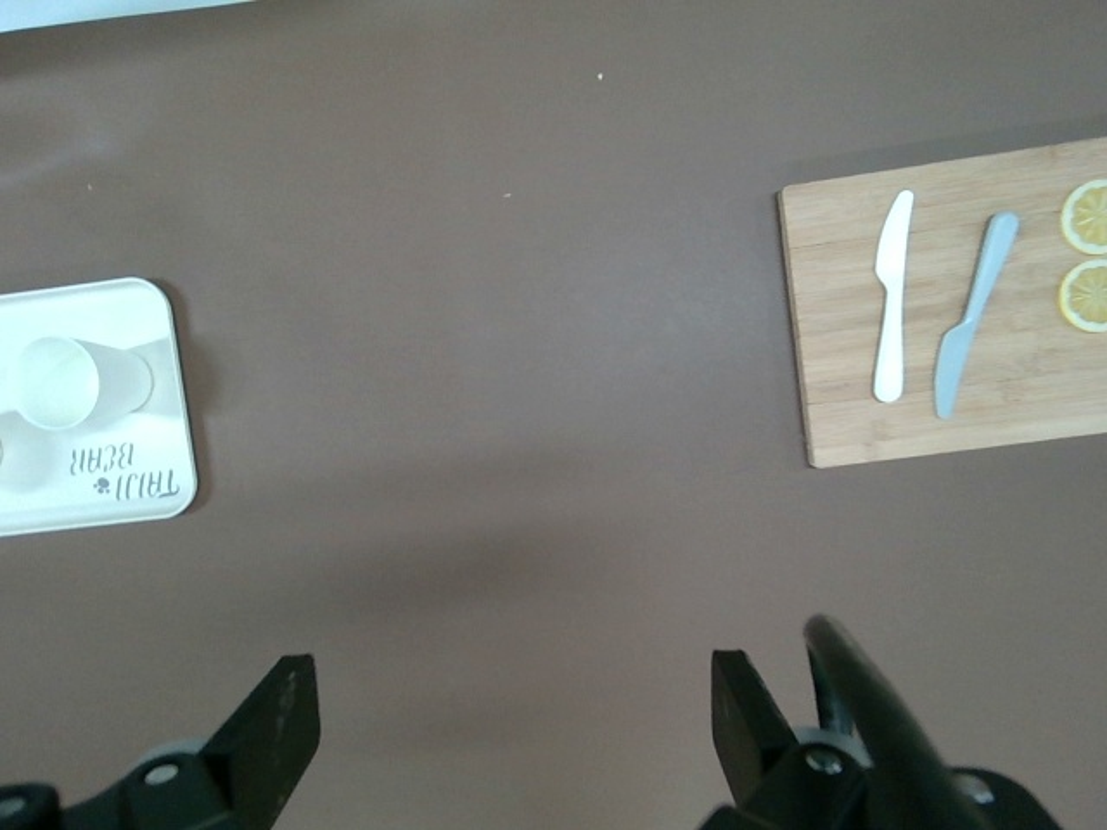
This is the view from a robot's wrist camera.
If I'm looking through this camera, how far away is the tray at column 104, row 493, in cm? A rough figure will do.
62 cm.
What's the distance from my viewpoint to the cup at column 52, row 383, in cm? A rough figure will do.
56 cm.
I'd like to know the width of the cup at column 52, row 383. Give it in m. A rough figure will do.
0.07 m.
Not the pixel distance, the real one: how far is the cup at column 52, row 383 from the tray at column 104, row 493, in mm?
120 mm.
